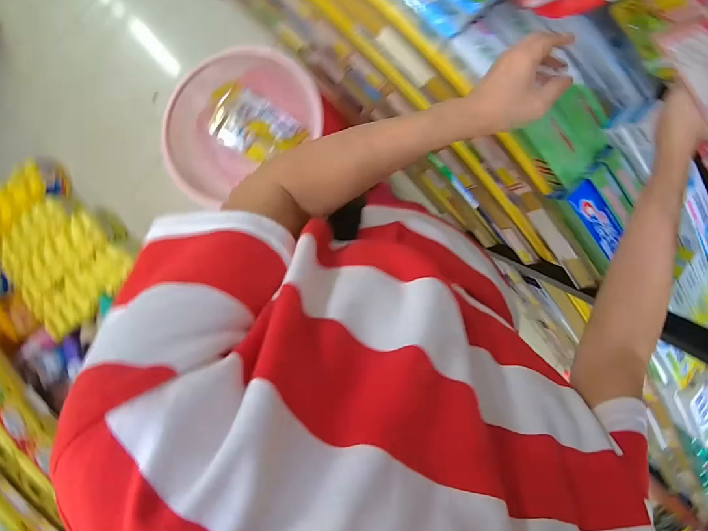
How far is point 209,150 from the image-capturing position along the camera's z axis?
0.800 metres

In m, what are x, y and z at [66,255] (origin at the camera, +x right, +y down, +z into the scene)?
(-0.961, -0.031, 1.079)

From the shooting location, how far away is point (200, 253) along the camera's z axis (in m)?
0.220

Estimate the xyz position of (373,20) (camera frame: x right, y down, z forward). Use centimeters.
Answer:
(2.3, -33.5, 47.3)

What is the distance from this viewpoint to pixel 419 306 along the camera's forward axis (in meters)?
0.225

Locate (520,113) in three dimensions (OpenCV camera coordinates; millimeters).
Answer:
(148, -136, 317)

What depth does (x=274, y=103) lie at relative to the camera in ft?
2.461

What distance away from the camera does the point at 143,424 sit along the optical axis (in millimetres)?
111

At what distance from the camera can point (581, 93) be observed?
42.3 centimetres

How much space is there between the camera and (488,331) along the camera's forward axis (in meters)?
0.286

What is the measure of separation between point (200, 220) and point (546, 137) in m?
0.405

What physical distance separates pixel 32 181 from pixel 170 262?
4.262 feet

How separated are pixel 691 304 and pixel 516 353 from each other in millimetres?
402

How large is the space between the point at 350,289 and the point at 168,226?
130mm

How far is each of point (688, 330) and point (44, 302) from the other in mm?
1694

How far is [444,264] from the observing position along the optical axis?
364 mm

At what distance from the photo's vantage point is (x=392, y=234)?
36.2 cm
